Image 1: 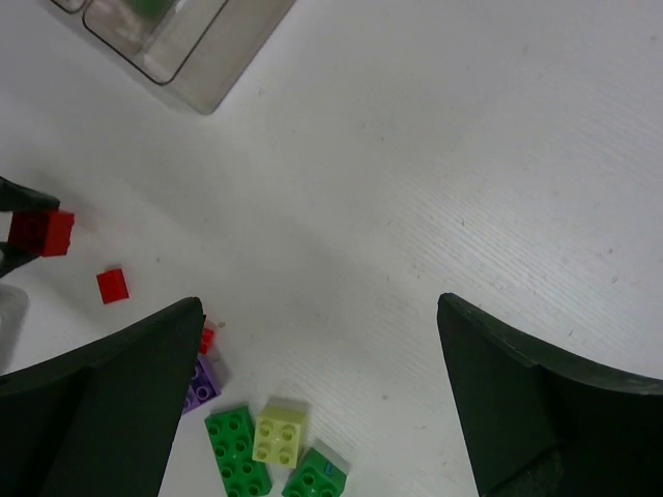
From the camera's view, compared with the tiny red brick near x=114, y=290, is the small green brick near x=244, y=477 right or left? right
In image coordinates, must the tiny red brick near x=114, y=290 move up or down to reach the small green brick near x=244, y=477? down
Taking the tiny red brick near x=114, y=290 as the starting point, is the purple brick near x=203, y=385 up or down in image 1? down
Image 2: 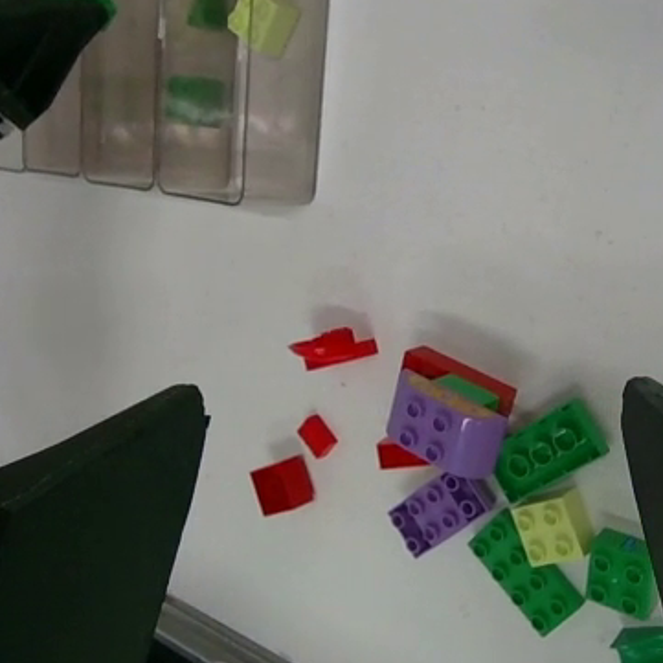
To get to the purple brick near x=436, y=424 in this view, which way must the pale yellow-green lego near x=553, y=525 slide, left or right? left
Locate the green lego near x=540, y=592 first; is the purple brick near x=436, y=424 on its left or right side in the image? left
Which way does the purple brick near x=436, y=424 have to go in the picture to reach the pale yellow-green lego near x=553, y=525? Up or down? down
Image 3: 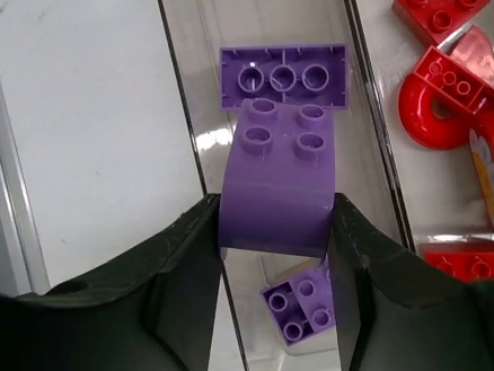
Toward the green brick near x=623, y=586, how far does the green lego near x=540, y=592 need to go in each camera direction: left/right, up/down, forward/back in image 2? right by 34 mm, up by 17 mm, back by 36 mm
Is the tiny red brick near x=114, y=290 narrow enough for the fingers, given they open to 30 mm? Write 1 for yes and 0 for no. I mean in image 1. 1
